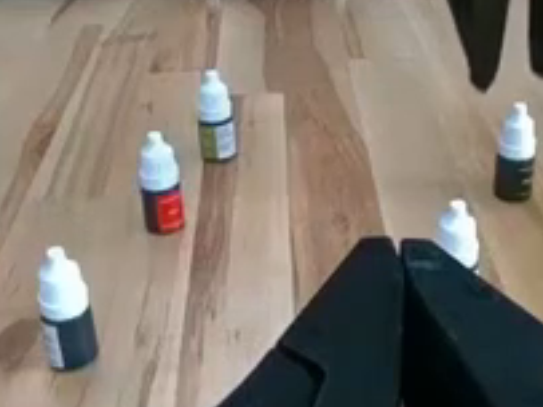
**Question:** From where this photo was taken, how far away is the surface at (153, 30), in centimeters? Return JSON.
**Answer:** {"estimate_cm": 64.3}

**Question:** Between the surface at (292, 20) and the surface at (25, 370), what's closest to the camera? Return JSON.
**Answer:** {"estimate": "surface at (25, 370)"}

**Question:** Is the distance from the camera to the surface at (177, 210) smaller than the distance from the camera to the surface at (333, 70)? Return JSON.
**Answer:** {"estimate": true}

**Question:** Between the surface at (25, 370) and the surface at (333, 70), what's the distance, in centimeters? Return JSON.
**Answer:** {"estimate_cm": 29.8}

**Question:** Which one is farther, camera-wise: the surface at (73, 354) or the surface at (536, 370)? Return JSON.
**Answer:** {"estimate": "surface at (73, 354)"}

